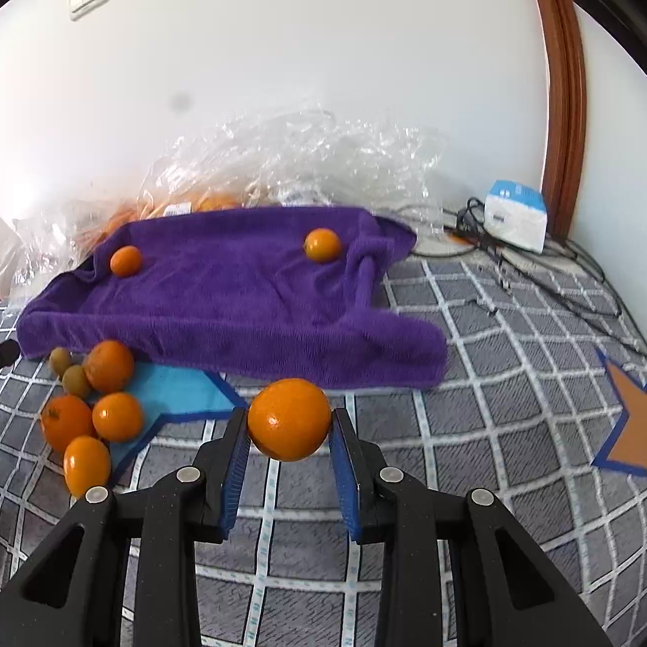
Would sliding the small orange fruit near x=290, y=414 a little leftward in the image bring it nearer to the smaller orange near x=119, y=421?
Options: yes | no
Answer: yes
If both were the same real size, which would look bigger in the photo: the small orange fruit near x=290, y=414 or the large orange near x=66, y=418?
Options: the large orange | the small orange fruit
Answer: the small orange fruit
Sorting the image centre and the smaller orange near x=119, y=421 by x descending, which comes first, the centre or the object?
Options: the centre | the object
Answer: the centre
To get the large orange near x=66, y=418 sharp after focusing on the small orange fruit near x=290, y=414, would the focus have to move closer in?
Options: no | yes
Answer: no
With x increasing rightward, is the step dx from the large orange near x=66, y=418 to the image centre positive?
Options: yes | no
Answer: yes
